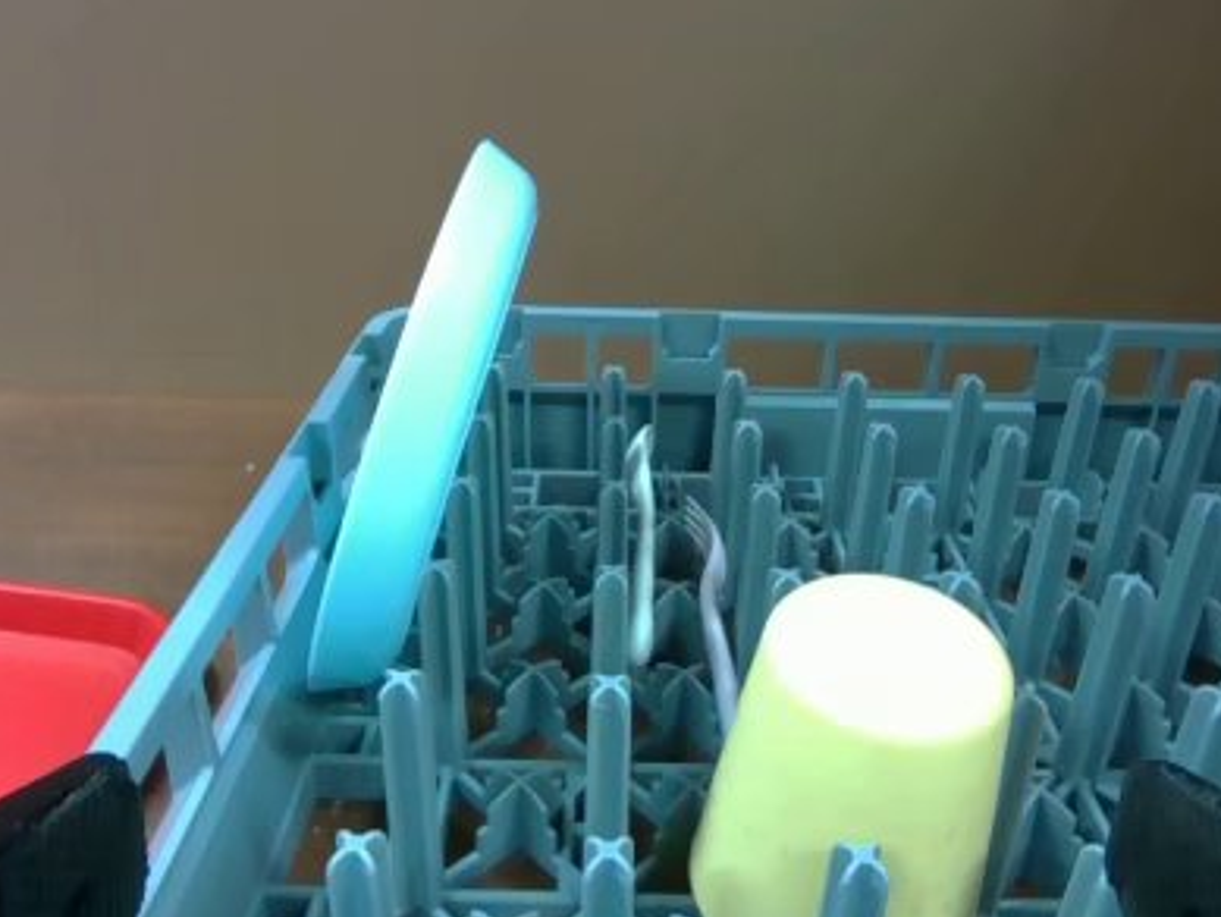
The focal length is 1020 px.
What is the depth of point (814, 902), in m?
0.231
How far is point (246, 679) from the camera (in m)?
0.297
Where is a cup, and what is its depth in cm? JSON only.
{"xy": [858, 767], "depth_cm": 21.7}
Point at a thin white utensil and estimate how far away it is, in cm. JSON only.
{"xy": [645, 504], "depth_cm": 43.9}
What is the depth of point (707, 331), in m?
0.496
